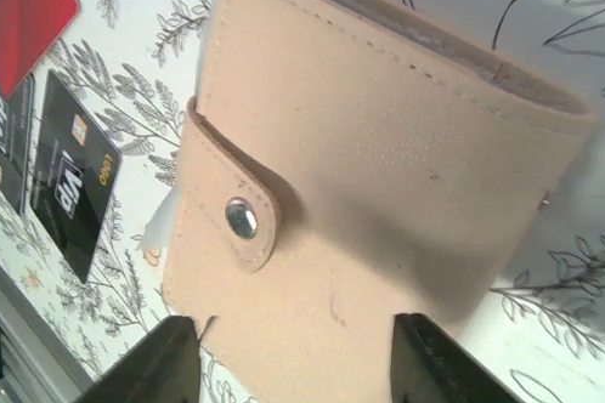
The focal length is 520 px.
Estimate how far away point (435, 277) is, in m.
0.098
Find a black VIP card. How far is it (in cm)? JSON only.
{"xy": [75, 157], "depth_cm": 21.2}
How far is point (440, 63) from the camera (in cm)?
8.4
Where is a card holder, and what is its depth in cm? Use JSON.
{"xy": [380, 146], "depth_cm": 9.5}
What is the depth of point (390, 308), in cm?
10.7
